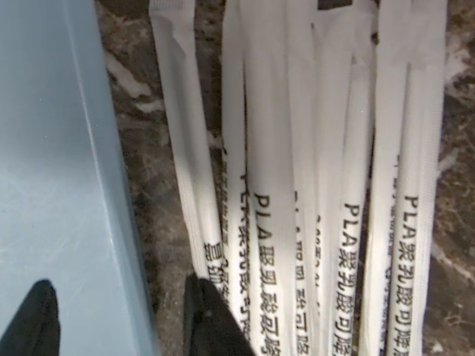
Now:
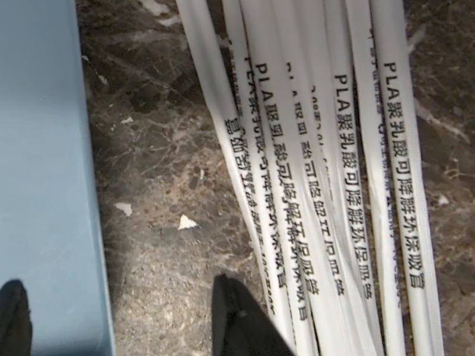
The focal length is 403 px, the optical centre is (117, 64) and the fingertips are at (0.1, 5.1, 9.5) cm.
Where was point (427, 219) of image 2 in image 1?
out of view
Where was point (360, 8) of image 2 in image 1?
[391, 128]
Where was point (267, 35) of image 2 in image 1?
[274, 152]
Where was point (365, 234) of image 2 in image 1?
out of view
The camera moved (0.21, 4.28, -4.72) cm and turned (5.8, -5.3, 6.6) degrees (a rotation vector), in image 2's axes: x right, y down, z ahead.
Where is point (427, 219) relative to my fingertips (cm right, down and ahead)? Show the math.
Match in image 1: out of view, so can't triangulate
Depth by eye ~ 17.1 cm
Right of the camera ~ 13.2 cm
Down from the camera ~ 6.1 cm
Offset = (right, down, depth) - fingertips = (13.2, 6.1, 17.1) - (0.1, 5.1, 9.5) = (13.1, 1.0, 7.6) cm
Would closing now pinch that exact spot? no
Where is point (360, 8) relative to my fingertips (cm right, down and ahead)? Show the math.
Match in image 1: (391, 128)
Lens distortion: small
Corrected for the turn = (391, 128) rotated by (-5.8, 5.3, -6.6) degrees = (464, 139)
Parallax in y = 139 - 8 = 131 px
Pixels from centre = 139 - 64 = 75 px
Depth = (focal length * move down - pixels from centre * move ahead) / parallax = (403 * 4.28 - 75 * (-4.72)) / 131 = (1724.84 - (-354)) / 131 = 2078.84 / 131 = 15.9 cm
Right of the camera = (x - centre x) * depth / focal length = (360 - 117) * 15.9 / 403 = 9.6 cm
Down from the camera = (y - centre y) * depth / focal length = (8 - 64) * 15.9 / 403 = -2.2 cm
Offset = (right, down, depth) - fingertips = (9.6, -2.2, 15.9) - (0.1, 5.1, 9.5) = (9.5, -7.3, 6.4) cm
Would closing now pinch that exact spot? no
